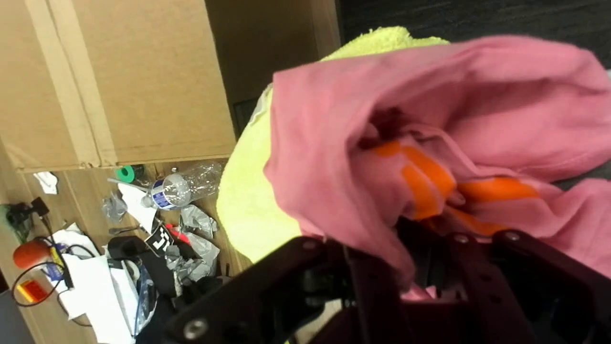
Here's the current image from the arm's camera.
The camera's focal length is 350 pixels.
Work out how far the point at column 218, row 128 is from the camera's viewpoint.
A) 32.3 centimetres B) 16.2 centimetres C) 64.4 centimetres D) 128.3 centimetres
A) 32.3 centimetres
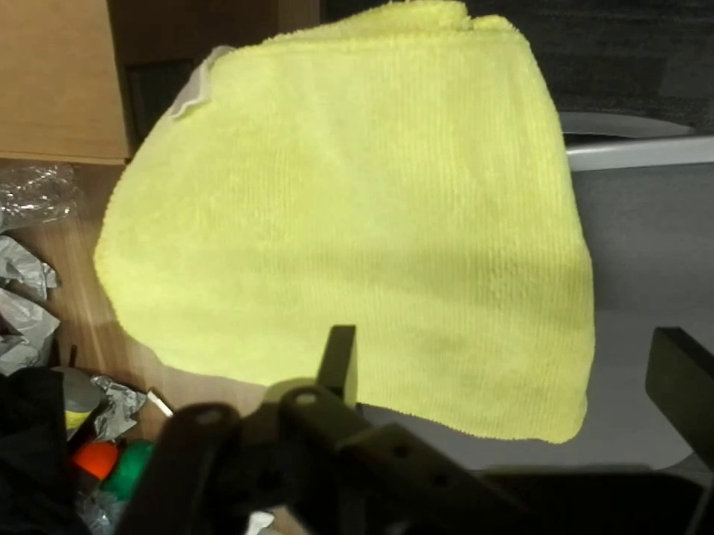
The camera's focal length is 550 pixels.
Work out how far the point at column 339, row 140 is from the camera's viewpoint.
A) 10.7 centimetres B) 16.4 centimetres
B) 16.4 centimetres
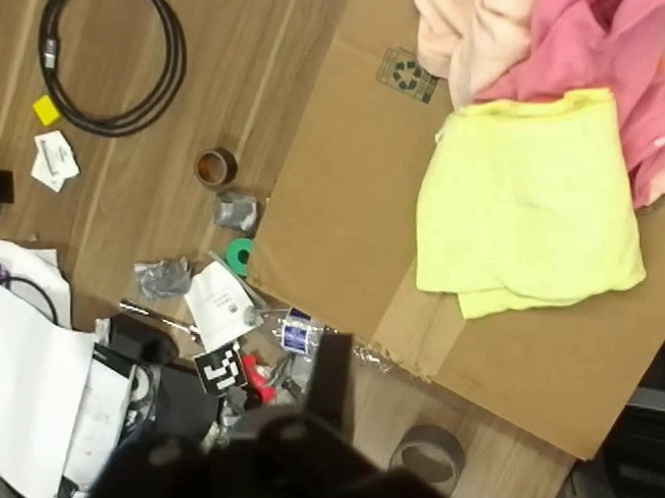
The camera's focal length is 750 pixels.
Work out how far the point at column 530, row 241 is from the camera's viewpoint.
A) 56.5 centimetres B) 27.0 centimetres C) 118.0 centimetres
A) 56.5 centimetres
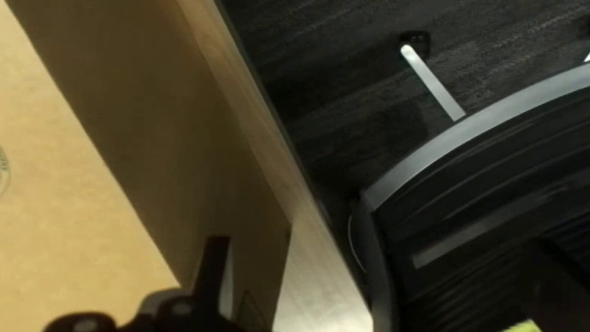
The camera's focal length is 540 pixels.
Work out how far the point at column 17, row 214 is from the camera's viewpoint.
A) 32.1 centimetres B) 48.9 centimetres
A) 32.1 centimetres
